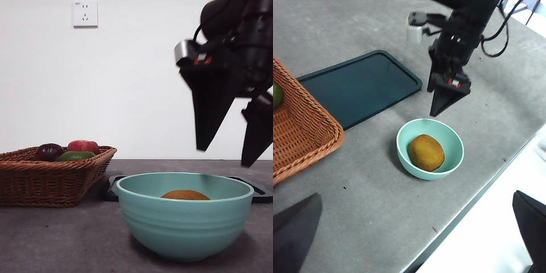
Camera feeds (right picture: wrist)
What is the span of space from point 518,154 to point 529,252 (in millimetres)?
478

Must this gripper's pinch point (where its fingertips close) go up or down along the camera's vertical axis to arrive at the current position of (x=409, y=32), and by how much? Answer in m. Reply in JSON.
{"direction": "up", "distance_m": 0.193}

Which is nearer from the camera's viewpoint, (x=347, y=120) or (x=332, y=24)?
(x=347, y=120)

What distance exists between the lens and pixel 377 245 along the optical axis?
377 millimetres

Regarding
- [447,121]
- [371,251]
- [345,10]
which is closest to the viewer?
[371,251]

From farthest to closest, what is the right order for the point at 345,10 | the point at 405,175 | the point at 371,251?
the point at 345,10 → the point at 405,175 → the point at 371,251

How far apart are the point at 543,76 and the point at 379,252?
2.259ft

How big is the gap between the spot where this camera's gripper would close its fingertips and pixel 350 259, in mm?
288

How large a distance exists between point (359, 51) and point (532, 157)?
1.575 feet

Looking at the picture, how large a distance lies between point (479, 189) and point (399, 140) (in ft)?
0.571

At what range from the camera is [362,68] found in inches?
24.10

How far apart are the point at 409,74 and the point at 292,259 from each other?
56.6cm

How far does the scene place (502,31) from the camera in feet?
2.920

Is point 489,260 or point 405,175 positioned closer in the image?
point 489,260

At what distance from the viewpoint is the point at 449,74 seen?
1.397ft

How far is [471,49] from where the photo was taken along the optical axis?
1.355ft

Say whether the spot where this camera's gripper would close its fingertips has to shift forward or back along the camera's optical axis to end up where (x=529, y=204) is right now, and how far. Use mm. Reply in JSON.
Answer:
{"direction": "back", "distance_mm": 19}

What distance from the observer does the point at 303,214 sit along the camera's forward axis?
0.347 feet

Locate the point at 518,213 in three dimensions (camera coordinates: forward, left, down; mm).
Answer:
(113, -48, 34)

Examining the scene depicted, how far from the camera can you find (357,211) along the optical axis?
402mm

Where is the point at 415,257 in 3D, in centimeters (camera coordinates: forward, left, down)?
(37.7, -0.9, 17.7)

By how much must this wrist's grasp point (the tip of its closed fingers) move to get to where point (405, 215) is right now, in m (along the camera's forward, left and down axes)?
(0.290, 0.012, 0.096)

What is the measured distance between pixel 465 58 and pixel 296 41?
430mm

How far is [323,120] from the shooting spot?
42.6 cm

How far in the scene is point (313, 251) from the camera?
1.171 feet

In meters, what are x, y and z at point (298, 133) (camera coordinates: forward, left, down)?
(0.458, 0.193, -0.005)

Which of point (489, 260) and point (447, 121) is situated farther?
point (447, 121)
